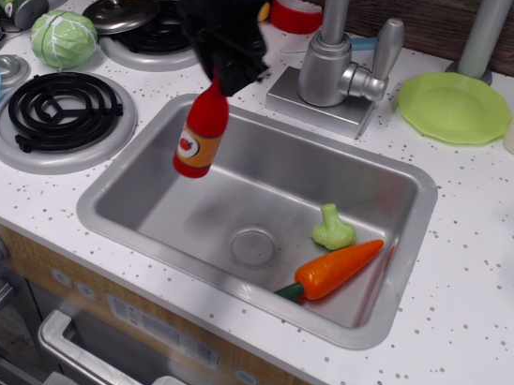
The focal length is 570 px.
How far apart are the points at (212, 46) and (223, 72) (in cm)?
3.8
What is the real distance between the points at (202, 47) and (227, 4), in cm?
5.6
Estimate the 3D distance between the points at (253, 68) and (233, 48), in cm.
2.0
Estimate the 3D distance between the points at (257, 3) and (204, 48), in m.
0.056
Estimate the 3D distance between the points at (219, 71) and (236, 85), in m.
0.024
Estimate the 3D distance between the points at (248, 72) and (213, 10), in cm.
4.7
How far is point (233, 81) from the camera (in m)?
0.400
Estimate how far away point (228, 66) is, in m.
0.385
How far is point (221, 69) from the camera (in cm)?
39.2
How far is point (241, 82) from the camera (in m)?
0.419
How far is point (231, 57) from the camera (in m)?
0.381
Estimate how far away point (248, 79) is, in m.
0.420
